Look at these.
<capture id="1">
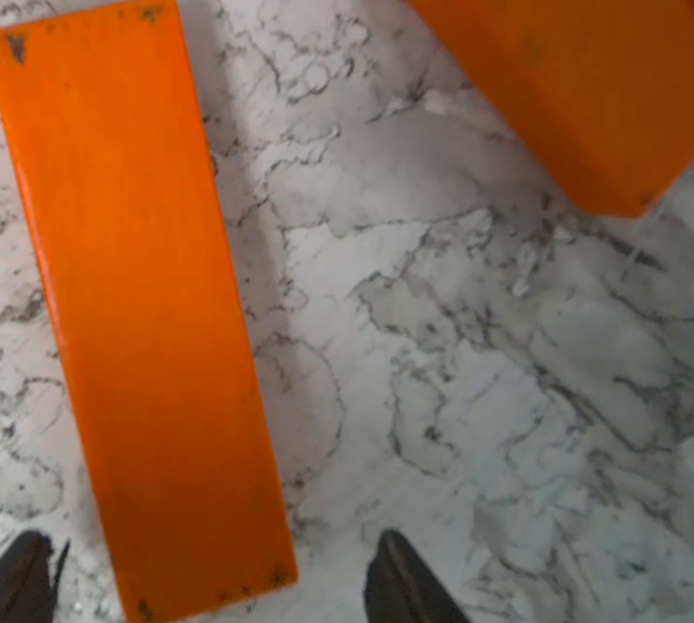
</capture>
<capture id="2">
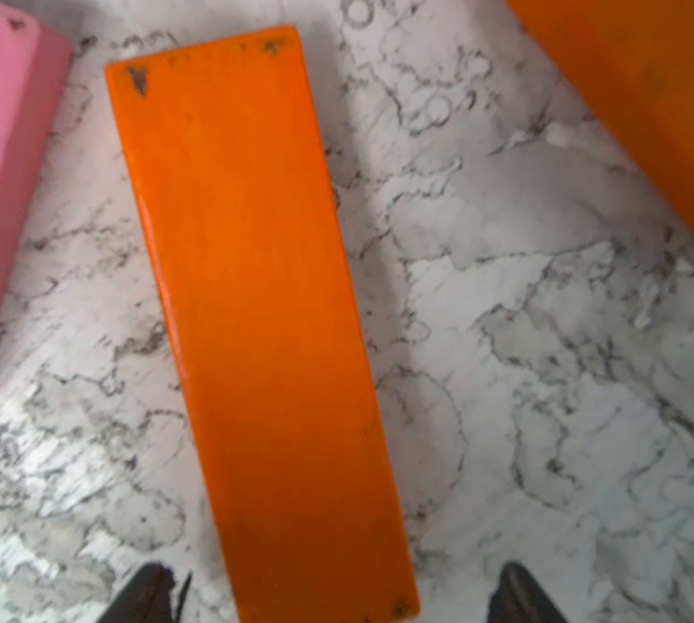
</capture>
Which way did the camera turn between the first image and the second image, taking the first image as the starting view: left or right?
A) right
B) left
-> B)
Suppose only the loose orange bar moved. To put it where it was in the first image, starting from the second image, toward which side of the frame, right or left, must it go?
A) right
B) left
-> B)
